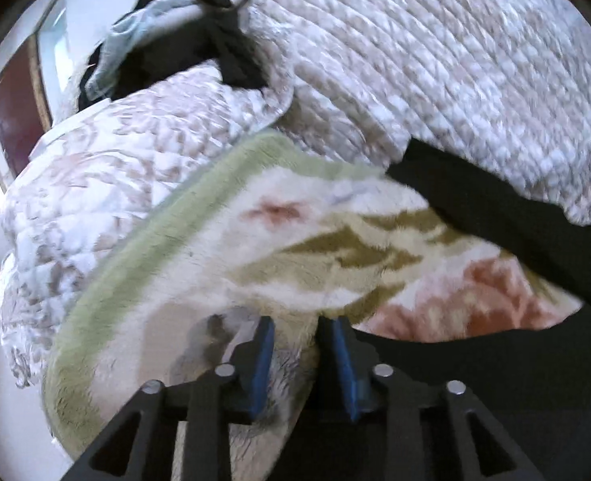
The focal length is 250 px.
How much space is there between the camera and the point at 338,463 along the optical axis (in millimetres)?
84

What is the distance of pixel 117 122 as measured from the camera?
190 mm

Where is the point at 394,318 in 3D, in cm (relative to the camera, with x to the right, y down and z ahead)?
(7.6, 5.9, 17.0)

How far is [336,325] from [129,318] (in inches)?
5.96

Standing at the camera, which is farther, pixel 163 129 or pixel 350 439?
pixel 163 129

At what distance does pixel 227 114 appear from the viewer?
0.295 metres

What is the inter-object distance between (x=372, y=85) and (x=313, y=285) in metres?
0.330

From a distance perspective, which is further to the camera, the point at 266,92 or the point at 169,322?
the point at 266,92

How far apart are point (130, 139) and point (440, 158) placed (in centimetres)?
40.2

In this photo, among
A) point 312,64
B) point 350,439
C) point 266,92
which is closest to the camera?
point 350,439

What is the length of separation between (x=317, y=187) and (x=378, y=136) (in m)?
0.150

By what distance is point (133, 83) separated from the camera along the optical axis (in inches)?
10.34

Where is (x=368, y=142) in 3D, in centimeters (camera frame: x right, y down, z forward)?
(11.7, -16.0, 36.6)

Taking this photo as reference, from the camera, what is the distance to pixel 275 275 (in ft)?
0.583

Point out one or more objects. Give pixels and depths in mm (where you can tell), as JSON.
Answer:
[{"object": "pale blue cloth", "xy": [110, 62]}, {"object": "pants", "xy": [486, 223], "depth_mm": 225}, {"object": "blanket", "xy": [226, 263], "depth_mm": 205}]

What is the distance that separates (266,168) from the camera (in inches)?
11.81

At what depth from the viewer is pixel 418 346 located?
13.4 cm

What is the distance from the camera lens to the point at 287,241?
206 millimetres
